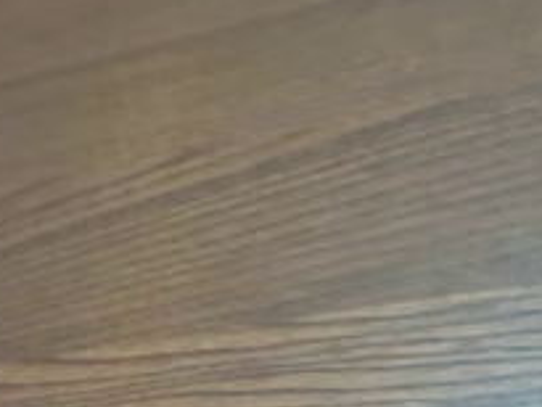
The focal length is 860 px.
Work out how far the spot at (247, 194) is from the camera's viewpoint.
It's about 49.9 cm away.

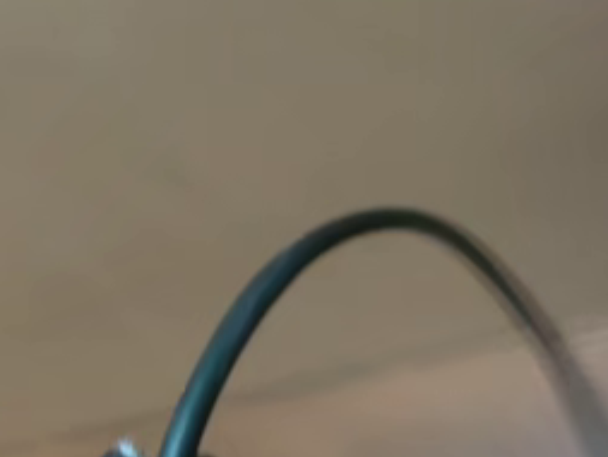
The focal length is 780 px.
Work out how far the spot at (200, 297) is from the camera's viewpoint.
It's about 66.8 cm away.

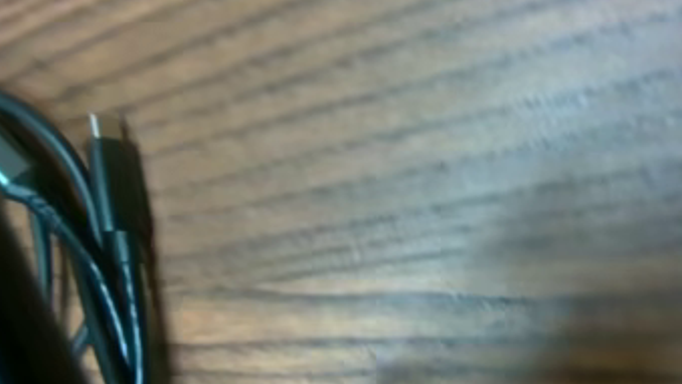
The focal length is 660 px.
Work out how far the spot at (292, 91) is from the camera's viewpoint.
It's about 14.7 cm away.

